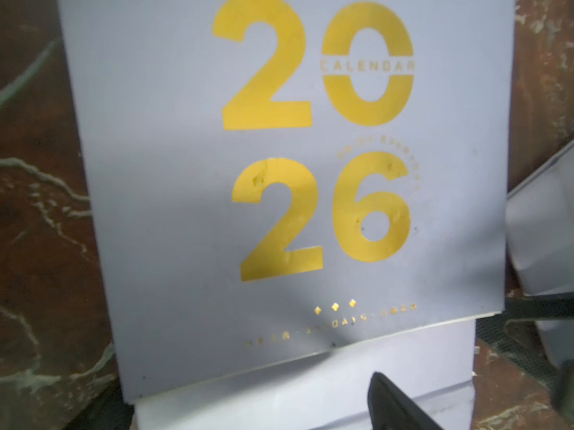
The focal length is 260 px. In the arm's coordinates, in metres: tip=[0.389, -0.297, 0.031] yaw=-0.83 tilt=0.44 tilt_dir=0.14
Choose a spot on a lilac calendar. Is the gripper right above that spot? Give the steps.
Lilac calendar: pixel (282, 204)
Where the gripper would land: (245, 373)
Gap right in the picture ≈ 0.010 m
Gap up in the picture ≈ 0.060 m
Picture right, in the arm's axes = (cos(yaw), sin(yaw)) = (cos(-0.83), sin(-0.83)) = (0.675, -0.738)
Picture up, in the arm's axes = (-sin(yaw), cos(yaw)) = (0.738, 0.675)
Move = gap right * picture right + gap up * picture up = 0.010 * (0.675, -0.738) + 0.060 * (0.738, 0.675) = (0.051, 0.033) m
Goal = tip + move = (0.389, -0.297) + (0.051, 0.033) = (0.440, -0.264) m
Distance to move = sqrt(0.051^2 + 0.033^2) = 0.061 m
Lined up (within 0.02 m)? 0.061 >= 0.02, so no
